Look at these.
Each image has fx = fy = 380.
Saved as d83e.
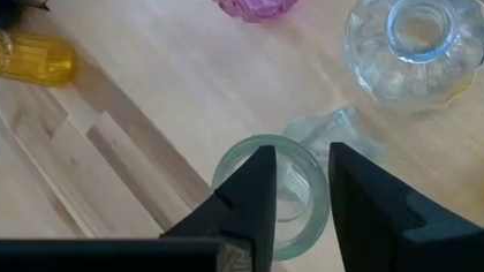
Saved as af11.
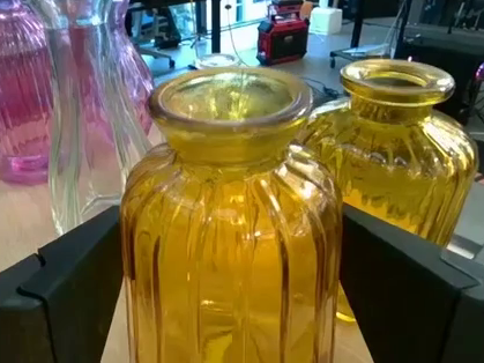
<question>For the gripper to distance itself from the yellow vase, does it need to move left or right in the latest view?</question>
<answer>left</answer>
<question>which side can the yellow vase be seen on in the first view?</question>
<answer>left</answer>
